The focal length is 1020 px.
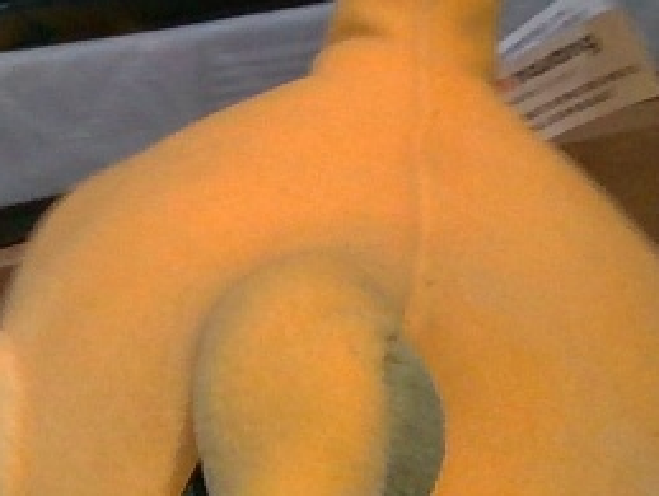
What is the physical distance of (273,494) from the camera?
71 millimetres

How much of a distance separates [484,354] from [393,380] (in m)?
0.049

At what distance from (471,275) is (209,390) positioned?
58 mm

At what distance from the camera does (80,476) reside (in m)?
0.115

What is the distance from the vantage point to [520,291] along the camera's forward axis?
0.133m

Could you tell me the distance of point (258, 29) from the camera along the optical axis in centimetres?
28.8

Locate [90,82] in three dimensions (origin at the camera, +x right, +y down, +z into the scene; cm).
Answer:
(-6.6, -4.6, 27.2)

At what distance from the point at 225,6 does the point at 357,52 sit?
13.1cm

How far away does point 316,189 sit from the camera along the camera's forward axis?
0.453 feet

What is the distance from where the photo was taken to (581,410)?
0.126 metres

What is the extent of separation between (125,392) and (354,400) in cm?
5.1

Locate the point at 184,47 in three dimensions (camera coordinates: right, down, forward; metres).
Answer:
(-0.041, -0.057, 0.281)

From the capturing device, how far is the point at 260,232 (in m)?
0.131

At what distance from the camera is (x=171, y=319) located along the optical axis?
123 mm

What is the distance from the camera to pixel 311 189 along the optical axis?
13.8 cm

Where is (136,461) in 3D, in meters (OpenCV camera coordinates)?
(-0.021, 0.023, 0.111)

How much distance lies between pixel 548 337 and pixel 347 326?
0.058 metres
